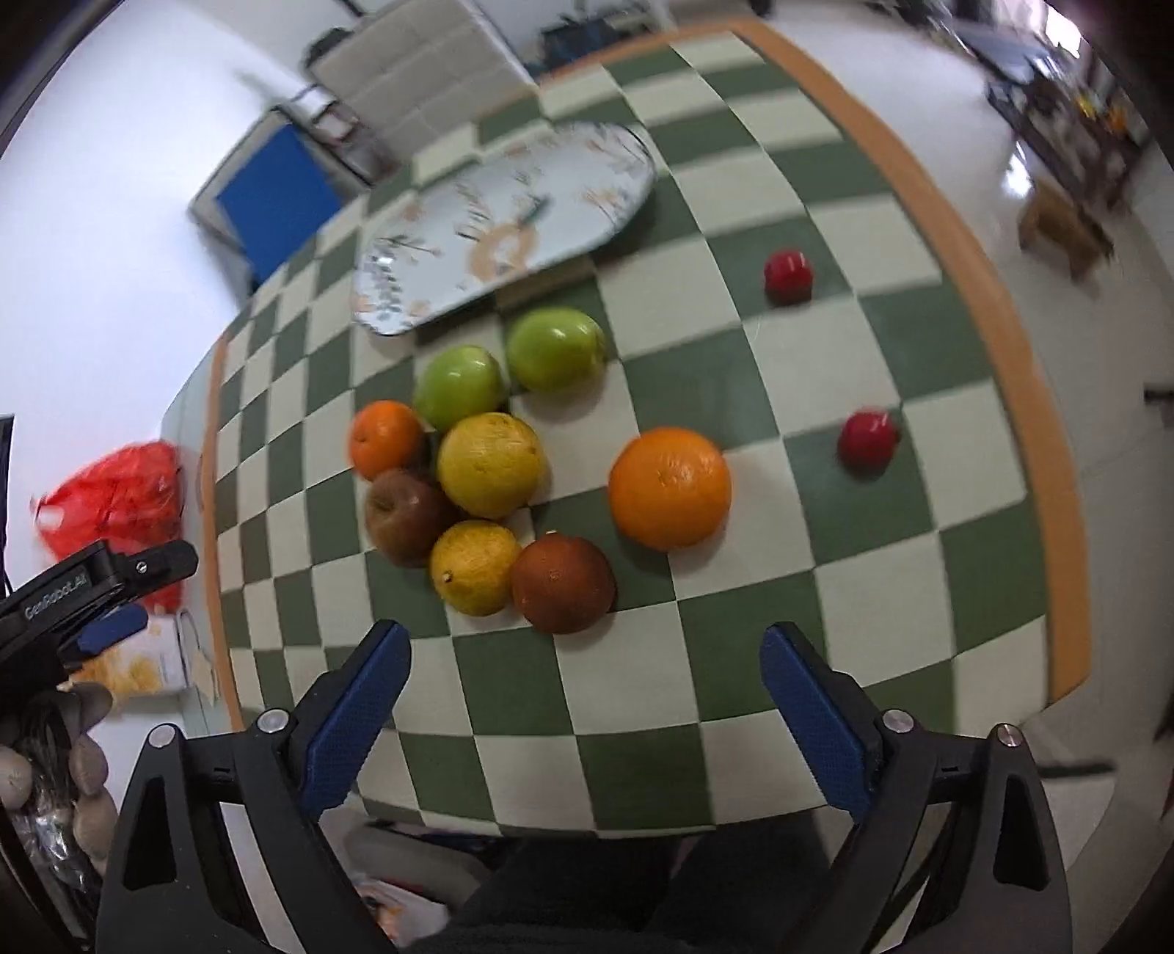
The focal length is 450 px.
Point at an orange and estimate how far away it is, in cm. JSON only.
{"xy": [670, 492], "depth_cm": 20.7}
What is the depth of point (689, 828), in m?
0.220
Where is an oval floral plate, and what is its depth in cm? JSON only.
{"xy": [548, 200], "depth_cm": 29.4}
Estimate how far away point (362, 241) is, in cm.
39.4
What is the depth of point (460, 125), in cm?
79.4
